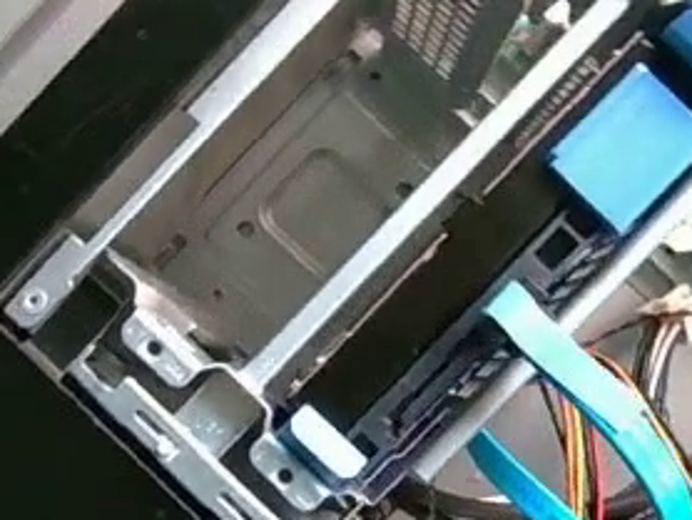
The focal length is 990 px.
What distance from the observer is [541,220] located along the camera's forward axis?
0.20 m

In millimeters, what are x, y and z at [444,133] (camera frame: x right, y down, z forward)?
(33, -43, 353)

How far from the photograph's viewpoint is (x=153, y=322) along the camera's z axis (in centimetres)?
19.2

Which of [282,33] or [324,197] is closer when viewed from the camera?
[282,33]

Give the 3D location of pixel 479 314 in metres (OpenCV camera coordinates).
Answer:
(0.026, 0.011, 0.196)

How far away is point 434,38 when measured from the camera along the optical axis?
0.32 metres

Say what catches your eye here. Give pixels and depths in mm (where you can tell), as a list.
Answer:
- flat blue cable (670,488)
- drive cage (282,205): 350 mm

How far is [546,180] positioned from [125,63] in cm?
8.4

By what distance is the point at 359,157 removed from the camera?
0.35 metres

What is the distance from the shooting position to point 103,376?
0.603ft

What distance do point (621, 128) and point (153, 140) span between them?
89 millimetres

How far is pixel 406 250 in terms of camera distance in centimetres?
20.1

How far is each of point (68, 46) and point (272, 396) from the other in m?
0.21

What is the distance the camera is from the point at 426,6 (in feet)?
0.98

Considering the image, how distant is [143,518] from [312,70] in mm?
203

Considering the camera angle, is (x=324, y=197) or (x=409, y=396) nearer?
(x=409, y=396)

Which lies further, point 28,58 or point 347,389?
point 28,58

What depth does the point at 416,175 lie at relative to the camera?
1.154 feet
